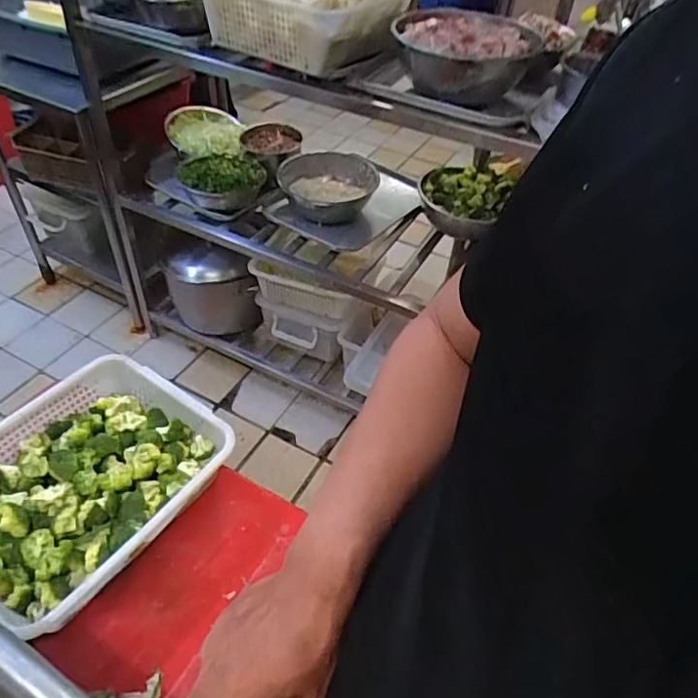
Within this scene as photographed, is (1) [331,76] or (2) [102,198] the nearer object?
(1) [331,76]

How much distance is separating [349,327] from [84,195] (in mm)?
863

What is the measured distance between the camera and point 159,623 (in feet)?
2.647

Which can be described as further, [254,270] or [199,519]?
[254,270]

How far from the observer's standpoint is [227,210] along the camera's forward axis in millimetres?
1462

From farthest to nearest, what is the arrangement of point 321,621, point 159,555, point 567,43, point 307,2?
point 567,43
point 307,2
point 159,555
point 321,621

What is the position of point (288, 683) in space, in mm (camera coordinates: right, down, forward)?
(-40, 222, 361)

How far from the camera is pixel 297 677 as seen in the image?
363mm

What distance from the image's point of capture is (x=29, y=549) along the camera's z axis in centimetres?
79.6

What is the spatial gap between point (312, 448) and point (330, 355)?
11.63 inches

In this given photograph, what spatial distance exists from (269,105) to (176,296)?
4.950 feet

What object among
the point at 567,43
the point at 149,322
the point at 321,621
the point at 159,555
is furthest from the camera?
the point at 149,322

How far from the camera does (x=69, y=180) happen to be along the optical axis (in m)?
1.559

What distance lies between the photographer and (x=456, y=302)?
1.432 feet

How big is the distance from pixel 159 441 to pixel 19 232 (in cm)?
157.2

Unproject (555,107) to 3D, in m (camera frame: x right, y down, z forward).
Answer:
(0.347, -0.404, 0.956)

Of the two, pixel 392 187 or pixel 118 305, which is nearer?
pixel 392 187

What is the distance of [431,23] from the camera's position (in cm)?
101.9

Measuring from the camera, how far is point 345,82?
110.0cm

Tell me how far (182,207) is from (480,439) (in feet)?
4.227

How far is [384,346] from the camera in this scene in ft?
5.005

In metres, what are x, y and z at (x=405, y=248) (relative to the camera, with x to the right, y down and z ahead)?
(0.219, -0.389, 2.184)

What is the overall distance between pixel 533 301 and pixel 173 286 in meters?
1.401
